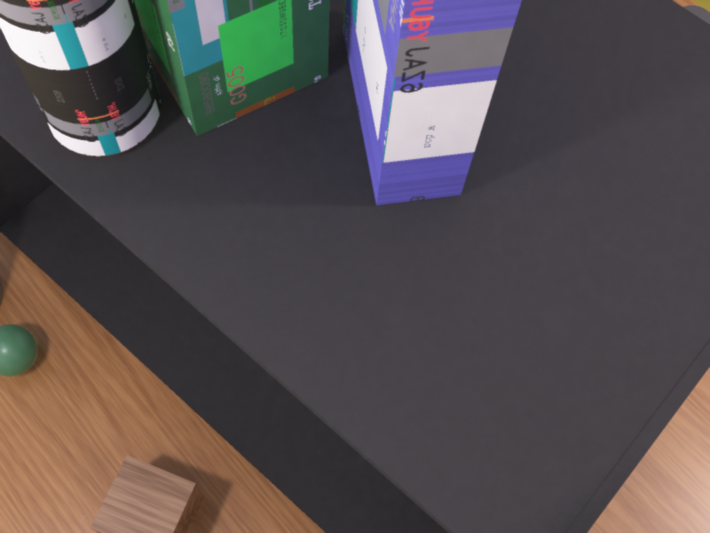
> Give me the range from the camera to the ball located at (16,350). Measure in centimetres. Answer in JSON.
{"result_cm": 66}
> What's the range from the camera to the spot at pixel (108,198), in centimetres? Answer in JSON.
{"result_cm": 40}
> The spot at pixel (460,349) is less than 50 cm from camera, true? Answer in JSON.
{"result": true}
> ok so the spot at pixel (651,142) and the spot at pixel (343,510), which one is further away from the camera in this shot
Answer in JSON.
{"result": "spot at pixel (343,510)"}
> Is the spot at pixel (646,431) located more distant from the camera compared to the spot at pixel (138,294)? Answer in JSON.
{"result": false}
